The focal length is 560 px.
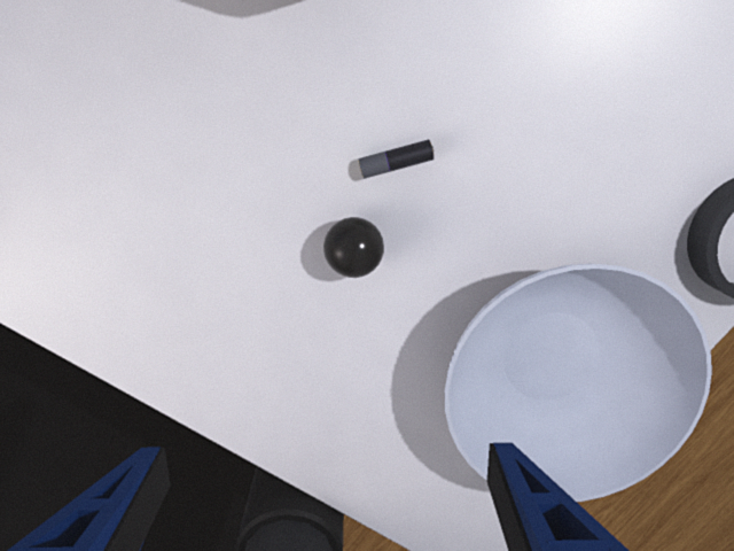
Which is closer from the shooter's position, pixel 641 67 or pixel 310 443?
pixel 641 67

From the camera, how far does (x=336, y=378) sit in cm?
43.7

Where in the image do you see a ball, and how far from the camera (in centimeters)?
[353, 247], 36.2 centimeters

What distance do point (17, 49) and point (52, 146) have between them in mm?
62

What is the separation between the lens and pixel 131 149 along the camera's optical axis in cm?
38.0

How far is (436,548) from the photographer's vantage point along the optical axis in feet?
1.608

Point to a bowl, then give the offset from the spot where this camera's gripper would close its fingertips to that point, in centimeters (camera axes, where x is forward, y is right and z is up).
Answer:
[580,377], offset (29.7, 17.8, -3.2)

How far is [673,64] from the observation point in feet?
1.220

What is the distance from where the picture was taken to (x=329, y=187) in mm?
391

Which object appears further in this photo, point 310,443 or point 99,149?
point 310,443

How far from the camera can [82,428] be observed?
79.2cm

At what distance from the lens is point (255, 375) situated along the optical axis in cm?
43.5

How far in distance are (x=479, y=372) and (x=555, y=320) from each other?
0.069 meters

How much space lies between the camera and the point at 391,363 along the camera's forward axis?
17.09 inches

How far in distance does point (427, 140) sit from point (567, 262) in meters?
0.140

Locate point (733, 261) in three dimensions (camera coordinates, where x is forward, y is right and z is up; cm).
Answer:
(41.5, 27.3, 1.1)

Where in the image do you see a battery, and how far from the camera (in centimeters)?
[396,158], 37.2 centimeters

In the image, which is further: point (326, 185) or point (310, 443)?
point (310, 443)

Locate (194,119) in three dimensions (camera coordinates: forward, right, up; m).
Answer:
(0.375, -0.116, 0.105)

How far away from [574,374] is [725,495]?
5.139 ft
